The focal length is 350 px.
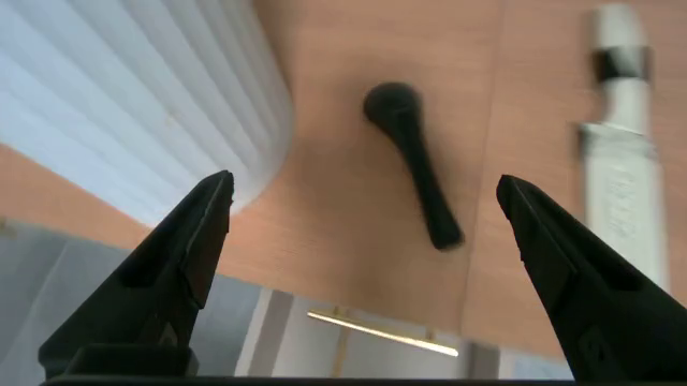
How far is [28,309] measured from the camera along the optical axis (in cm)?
106.9

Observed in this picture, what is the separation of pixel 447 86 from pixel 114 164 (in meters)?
0.270

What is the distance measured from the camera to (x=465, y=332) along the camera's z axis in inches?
9.24

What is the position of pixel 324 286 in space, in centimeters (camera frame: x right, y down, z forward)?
(-1.2, 6.8, 25.3)

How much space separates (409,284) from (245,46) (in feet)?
0.609

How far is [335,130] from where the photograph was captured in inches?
12.03

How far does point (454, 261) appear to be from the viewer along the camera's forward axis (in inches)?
9.92

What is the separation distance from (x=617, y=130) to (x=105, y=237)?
419 mm

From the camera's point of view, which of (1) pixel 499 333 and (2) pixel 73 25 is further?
(1) pixel 499 333

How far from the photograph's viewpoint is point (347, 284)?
252 millimetres

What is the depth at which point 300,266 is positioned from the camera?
0.260 meters

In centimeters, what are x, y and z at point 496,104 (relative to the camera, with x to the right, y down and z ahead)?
(13.6, -7.7, 30.9)

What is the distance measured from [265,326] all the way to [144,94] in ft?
1.391

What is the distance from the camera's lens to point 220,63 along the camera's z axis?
6.99 inches

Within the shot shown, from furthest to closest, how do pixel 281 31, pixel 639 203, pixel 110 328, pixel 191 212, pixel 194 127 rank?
pixel 281 31 → pixel 639 203 → pixel 194 127 → pixel 191 212 → pixel 110 328

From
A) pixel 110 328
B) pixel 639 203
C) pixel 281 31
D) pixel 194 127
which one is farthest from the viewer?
pixel 281 31

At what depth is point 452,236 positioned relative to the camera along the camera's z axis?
0.817 ft

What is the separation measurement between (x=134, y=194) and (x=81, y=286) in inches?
46.48

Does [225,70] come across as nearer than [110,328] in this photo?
No

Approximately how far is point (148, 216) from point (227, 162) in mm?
71

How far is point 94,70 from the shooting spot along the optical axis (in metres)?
0.130

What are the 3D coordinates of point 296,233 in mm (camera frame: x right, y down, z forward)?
(-35, 31, 270)

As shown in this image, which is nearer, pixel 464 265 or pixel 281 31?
pixel 464 265
